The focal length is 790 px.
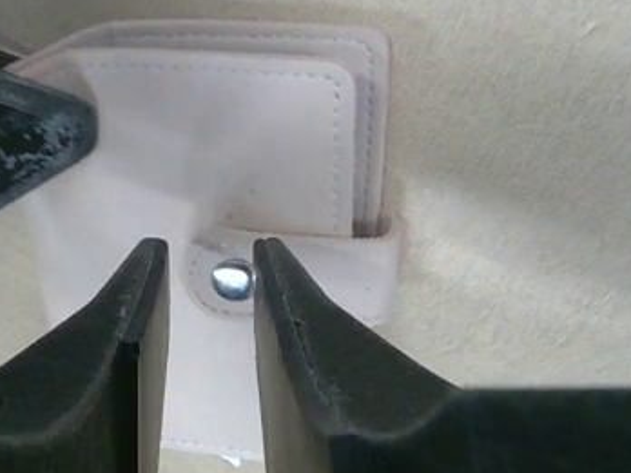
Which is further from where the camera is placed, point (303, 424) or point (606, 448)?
point (303, 424)

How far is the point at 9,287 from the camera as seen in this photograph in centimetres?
21.1

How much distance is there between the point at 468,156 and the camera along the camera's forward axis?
169mm

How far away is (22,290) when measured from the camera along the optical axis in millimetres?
211

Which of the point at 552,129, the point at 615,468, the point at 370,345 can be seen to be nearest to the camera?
the point at 615,468

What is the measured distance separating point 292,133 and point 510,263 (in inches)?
2.35

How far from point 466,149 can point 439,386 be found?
3.64 inches

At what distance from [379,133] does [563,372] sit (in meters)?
0.073

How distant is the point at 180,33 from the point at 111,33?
1.6 centimetres

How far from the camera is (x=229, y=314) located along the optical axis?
0.564ft

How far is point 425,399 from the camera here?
0.078 metres

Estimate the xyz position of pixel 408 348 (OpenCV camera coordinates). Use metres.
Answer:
(0.021, 0.027, 0.195)

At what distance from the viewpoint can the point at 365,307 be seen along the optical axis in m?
0.174

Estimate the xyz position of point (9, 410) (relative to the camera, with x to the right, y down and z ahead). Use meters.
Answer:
(-0.028, 0.016, 0.070)

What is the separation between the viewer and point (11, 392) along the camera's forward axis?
2.97 inches

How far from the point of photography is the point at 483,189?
0.172m

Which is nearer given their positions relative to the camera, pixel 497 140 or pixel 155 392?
pixel 155 392

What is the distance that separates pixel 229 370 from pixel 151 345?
0.075 metres

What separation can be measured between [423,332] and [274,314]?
9.3cm

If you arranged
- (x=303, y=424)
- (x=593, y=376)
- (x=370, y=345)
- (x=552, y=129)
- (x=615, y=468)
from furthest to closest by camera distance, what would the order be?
(x=593, y=376) → (x=552, y=129) → (x=370, y=345) → (x=303, y=424) → (x=615, y=468)

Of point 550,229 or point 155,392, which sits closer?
point 155,392

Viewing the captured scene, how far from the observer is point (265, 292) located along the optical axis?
4.58 inches

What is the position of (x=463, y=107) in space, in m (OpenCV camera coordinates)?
(0.029, -0.026, 0.164)
